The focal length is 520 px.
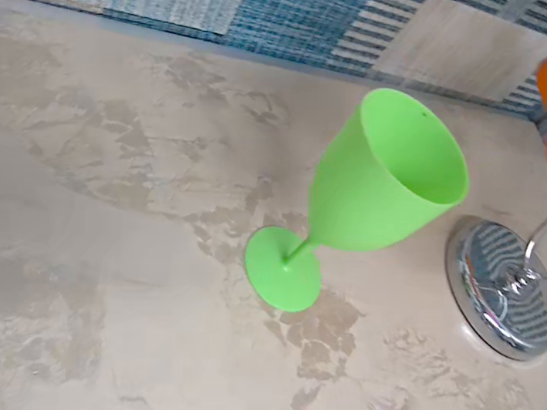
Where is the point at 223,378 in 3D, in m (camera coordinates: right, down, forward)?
(-0.038, 0.120, 0.371)

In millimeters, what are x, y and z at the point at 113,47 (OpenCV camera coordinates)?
(-147, -133, 476)

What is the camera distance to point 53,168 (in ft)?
1.266

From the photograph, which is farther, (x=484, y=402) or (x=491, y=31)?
(x=491, y=31)

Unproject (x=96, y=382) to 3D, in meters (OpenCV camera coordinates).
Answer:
(-0.116, 0.109, 0.325)

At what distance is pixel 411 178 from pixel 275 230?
0.445 feet

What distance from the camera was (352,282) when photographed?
1.576ft

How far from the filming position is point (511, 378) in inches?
20.68

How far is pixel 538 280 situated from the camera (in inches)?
23.08

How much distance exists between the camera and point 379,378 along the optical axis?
442mm

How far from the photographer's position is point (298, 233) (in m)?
0.477

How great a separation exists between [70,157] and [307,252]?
0.652ft

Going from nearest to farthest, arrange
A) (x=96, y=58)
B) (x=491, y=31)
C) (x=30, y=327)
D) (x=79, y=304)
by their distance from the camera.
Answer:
1. (x=30, y=327)
2. (x=79, y=304)
3. (x=96, y=58)
4. (x=491, y=31)

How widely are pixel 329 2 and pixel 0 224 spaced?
15.94 inches

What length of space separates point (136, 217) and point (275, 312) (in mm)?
133

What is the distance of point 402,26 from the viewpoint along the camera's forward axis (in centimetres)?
64.3

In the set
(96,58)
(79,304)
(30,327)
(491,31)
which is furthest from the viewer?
(491,31)

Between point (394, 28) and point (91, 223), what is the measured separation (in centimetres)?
43.4

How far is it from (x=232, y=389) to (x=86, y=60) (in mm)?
290

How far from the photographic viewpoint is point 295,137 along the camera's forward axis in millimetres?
540

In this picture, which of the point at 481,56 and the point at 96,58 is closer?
the point at 96,58

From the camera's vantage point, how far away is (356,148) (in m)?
0.316

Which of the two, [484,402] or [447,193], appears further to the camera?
[484,402]
